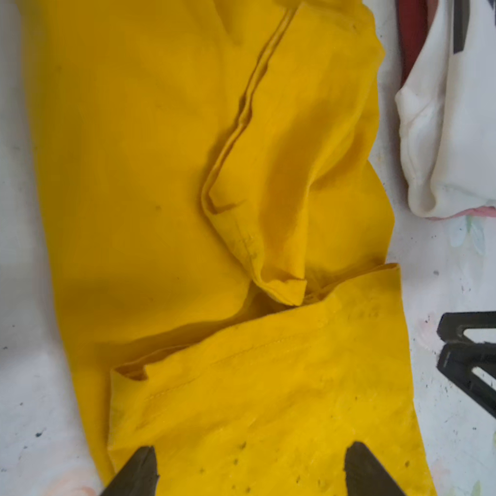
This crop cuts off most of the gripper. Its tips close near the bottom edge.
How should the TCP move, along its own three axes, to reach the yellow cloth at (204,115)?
Left: 19 mm, up: 84 mm, forward: 91 mm
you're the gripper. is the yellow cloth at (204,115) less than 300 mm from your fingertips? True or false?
True
